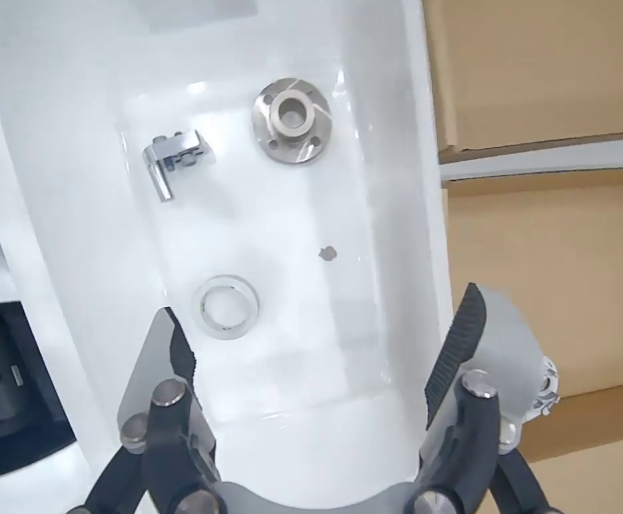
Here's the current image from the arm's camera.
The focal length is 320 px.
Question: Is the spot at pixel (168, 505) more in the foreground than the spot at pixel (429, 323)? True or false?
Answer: true

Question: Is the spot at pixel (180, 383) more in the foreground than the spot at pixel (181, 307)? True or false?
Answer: true

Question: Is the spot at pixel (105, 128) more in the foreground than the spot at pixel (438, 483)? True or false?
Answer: false

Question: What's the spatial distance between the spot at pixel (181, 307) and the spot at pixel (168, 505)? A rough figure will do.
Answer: 8in

